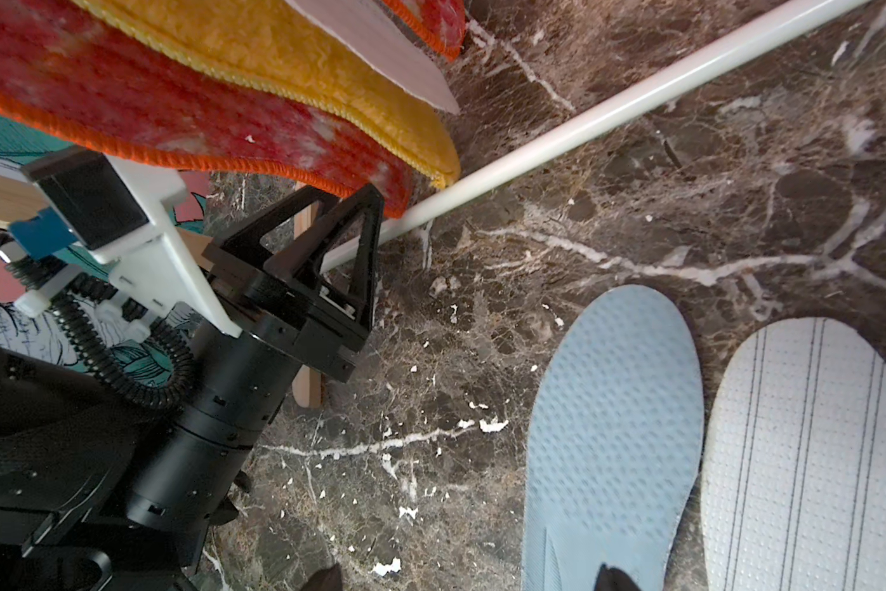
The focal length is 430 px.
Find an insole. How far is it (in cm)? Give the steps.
Pixel: (615, 430)
Opposite edges: (527, 498), (684, 504)
Size in pixels = sqrt((684 - 527)^2 + (504 - 498)^2) = 157 px
Real size ≈ 7.6 cm
Distance from the camera = focal length * real size / size in pixels = 430 * 7.6 / 157 = 20.8 cm
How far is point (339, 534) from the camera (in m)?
0.349
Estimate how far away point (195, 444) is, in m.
0.216
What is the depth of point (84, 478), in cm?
18.2
